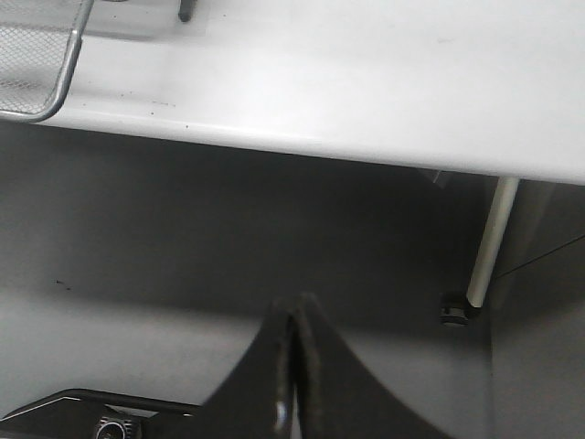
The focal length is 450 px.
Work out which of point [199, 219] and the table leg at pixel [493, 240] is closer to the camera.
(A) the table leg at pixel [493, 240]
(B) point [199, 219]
A
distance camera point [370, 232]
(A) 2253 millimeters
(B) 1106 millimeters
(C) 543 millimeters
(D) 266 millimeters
B
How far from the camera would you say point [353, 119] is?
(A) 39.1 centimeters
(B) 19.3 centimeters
A
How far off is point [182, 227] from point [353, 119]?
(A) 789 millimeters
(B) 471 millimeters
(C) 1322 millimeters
A
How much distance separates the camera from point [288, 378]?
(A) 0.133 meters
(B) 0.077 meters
B
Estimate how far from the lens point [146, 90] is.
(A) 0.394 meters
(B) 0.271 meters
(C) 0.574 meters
A
